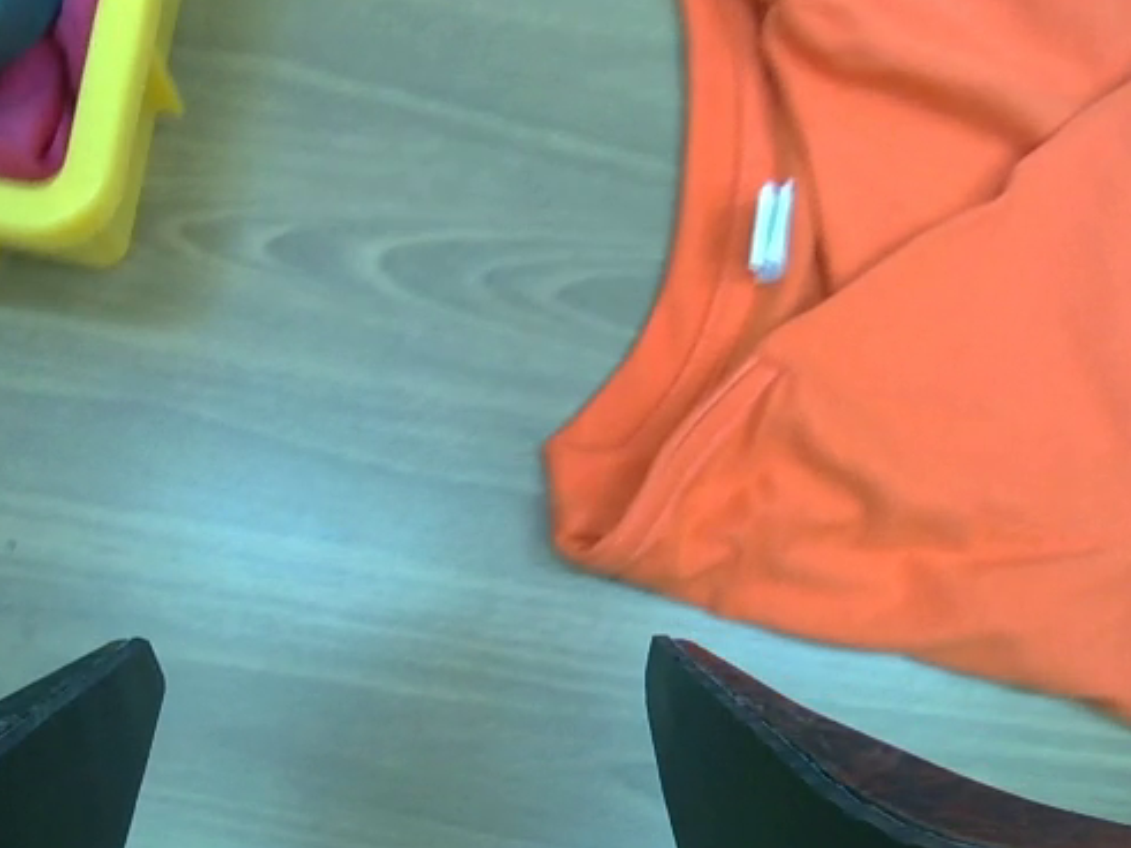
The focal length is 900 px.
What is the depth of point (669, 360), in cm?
28.1
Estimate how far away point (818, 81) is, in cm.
28.0
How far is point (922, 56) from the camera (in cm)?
28.0
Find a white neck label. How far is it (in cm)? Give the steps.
Position in the image: (770, 229)
Endpoints: (766, 282), (774, 184)
Size in pixels = √((774 − 766)² + (282 − 184)²) = 98 px
Physical size ≈ 3.1 cm
Depth = focal length × physical size ÷ size in pixels = 900 × 3.1 ÷ 98 = 28.5 cm
